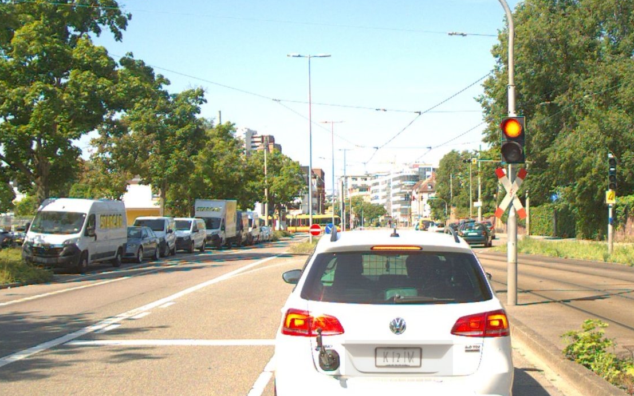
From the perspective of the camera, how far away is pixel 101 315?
621 inches

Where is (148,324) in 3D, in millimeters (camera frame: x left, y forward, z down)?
(2584, 14384, 1861)

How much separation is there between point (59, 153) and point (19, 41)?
4320mm

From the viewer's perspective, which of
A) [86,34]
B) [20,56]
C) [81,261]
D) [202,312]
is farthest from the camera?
[86,34]

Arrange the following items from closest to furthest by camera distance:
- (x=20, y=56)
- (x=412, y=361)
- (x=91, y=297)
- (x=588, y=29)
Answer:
(x=412, y=361) < (x=91, y=297) < (x=20, y=56) < (x=588, y=29)

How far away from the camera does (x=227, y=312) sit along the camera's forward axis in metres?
16.1

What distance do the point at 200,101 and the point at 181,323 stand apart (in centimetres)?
4492

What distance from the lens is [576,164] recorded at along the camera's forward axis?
5430cm

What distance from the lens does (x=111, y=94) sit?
34278 mm

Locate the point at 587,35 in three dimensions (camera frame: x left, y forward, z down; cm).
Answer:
(-1773, 5970, -1017)

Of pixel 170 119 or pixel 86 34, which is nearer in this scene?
pixel 86 34

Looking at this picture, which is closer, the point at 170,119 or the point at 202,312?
the point at 202,312

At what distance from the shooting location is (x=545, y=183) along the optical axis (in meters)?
60.7

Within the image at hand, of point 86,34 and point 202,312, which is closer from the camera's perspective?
point 202,312

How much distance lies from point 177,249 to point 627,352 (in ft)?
134

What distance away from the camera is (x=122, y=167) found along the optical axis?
160 feet

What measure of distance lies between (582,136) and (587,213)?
4.78 m

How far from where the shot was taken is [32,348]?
11.7m

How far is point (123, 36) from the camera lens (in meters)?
38.1

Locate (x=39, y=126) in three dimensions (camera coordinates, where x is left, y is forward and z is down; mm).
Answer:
(10154, 34985, -2508)

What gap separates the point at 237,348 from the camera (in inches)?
450

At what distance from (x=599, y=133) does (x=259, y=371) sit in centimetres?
4686

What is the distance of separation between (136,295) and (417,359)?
48.4ft
